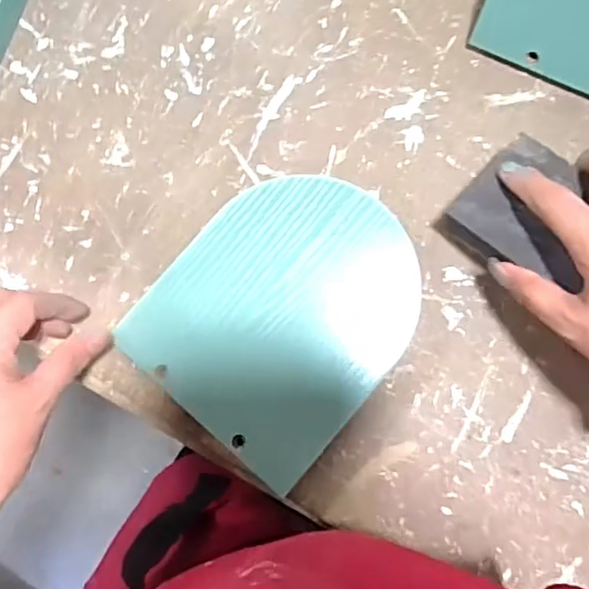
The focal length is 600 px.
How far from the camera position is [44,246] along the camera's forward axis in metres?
0.401

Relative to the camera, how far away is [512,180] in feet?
1.086

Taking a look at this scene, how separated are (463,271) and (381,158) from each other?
0.091m

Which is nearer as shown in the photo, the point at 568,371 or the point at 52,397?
the point at 52,397

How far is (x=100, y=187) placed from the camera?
40.3 centimetres

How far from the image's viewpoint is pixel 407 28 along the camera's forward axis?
0.400m

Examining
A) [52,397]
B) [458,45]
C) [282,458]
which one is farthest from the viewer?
[458,45]

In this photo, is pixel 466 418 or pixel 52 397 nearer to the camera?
pixel 52 397

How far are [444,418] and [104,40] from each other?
1.122 ft

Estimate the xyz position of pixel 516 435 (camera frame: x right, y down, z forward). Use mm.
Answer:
(134, 85, 359)

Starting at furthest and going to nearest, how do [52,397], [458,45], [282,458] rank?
[458,45] > [282,458] > [52,397]

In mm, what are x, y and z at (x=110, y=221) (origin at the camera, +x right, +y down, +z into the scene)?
(-122, -49, 398)

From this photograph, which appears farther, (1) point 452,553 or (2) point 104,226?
(2) point 104,226

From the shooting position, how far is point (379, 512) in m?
0.358

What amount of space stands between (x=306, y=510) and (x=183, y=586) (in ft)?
0.298

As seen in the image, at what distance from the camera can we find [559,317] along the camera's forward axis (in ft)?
0.985

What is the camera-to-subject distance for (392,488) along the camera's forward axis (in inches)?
14.13

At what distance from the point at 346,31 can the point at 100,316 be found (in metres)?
0.251

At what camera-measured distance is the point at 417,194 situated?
0.383 m

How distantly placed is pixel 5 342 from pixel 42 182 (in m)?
0.136

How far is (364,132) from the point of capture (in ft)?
1.282

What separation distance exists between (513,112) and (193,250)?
0.226 metres

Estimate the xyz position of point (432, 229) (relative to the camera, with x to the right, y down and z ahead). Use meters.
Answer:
(0.088, -0.041, 0.378)
